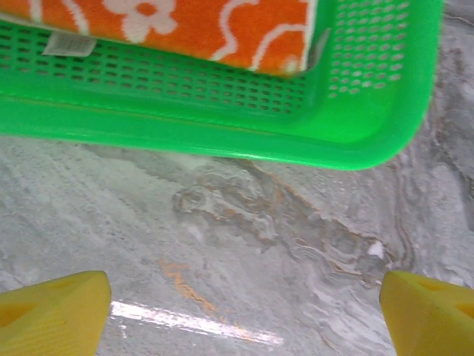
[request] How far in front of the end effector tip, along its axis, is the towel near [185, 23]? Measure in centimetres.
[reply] around 16.7 cm
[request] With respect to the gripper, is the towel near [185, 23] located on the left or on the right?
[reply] left
